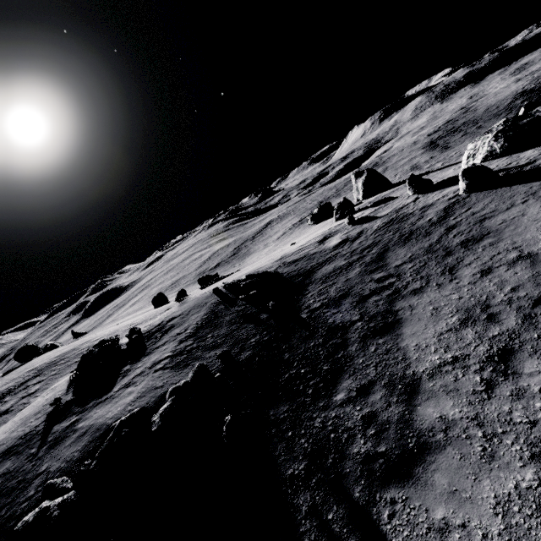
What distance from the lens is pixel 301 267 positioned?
16.8m

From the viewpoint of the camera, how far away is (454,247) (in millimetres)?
10977

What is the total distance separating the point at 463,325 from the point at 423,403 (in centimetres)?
275

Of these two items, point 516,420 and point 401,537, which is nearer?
point 401,537

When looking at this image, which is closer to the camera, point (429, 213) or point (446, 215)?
point (446, 215)

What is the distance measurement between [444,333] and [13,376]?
38.9m

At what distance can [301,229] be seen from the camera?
168 ft

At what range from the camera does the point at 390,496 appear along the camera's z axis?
5.15 m

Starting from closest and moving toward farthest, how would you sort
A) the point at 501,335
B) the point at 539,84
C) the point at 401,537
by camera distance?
the point at 401,537, the point at 501,335, the point at 539,84

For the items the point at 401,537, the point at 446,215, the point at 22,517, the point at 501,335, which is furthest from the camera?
the point at 446,215

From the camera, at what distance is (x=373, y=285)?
11391mm

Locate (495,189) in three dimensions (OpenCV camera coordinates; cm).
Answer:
(1125, -403, 1351)

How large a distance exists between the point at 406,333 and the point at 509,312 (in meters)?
2.60

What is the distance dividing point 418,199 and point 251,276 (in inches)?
489

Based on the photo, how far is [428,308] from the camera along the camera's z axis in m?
8.79

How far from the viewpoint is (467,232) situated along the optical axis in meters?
11.4

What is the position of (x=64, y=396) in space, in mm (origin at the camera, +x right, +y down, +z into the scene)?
(-11497, 7012, 15109)

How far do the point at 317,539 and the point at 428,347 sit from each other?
17.1ft

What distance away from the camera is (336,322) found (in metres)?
10.2

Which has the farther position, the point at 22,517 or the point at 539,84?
the point at 539,84

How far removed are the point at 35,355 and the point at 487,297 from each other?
164 feet

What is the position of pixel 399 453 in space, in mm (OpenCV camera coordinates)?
(2705, 3840, 5676)

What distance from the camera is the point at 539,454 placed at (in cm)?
463
